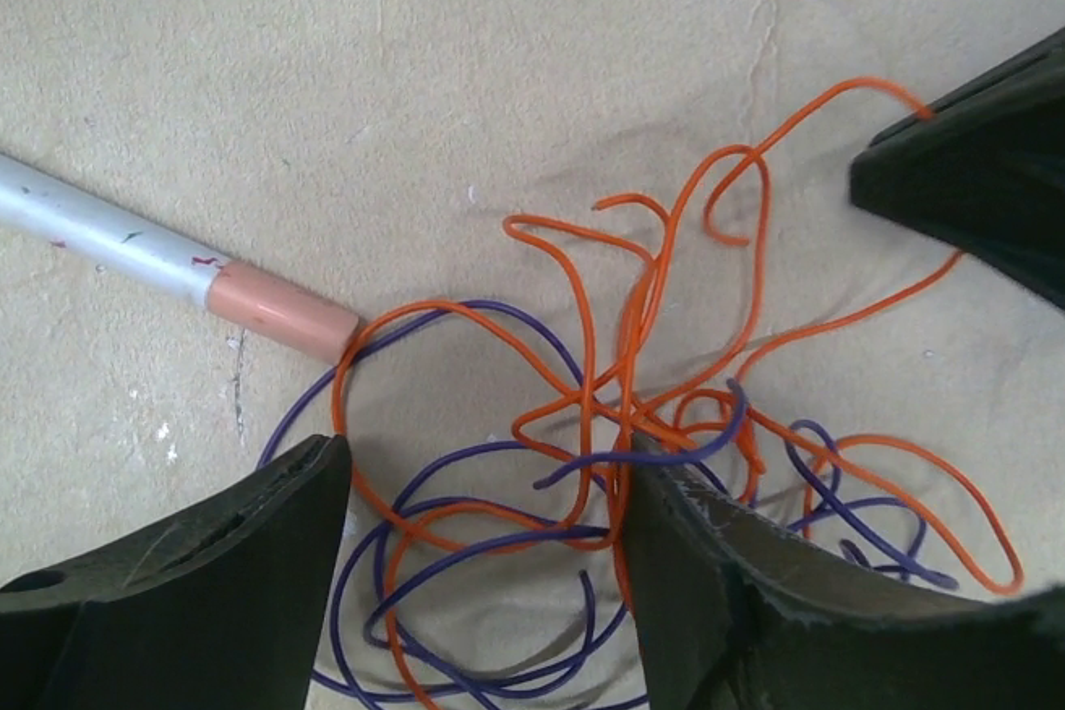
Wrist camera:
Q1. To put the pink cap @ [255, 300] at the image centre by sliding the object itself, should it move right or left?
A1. Right.

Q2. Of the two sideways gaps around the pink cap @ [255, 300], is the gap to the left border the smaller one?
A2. Yes.

